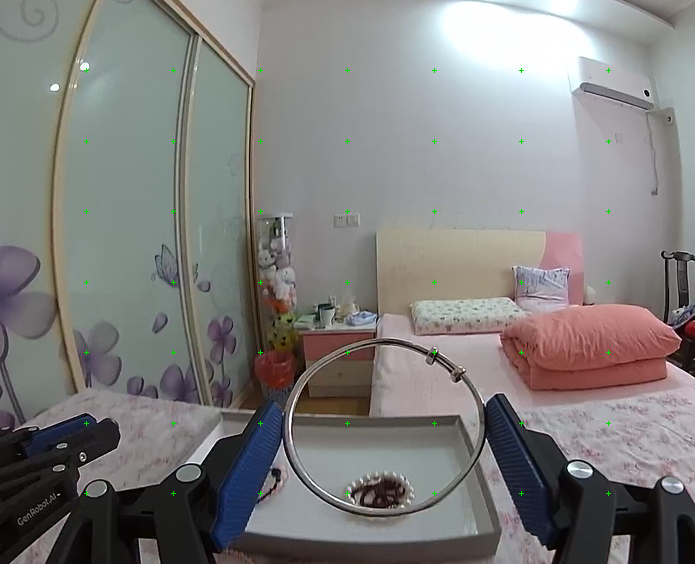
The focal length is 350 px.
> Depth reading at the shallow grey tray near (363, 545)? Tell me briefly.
Depth: 0.2 metres.
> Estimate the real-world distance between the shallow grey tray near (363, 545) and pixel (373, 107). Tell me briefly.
Just about 2.5 metres.
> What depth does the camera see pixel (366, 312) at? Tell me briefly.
Around 2.3 metres.
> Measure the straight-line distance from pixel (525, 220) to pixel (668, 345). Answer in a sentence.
They're about 1.5 metres apart.
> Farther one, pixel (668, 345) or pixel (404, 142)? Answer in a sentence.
Pixel (404, 142) is more distant.
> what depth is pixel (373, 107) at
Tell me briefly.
Roughly 2.3 metres from the viewpoint.
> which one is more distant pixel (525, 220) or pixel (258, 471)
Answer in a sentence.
Pixel (525, 220) is deeper.
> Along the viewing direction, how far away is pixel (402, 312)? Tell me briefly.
Roughly 2.3 metres.
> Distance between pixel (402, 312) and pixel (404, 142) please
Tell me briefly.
Somewhere around 1.2 metres.
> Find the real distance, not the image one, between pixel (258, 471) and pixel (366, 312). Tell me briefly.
approx 2.2 metres
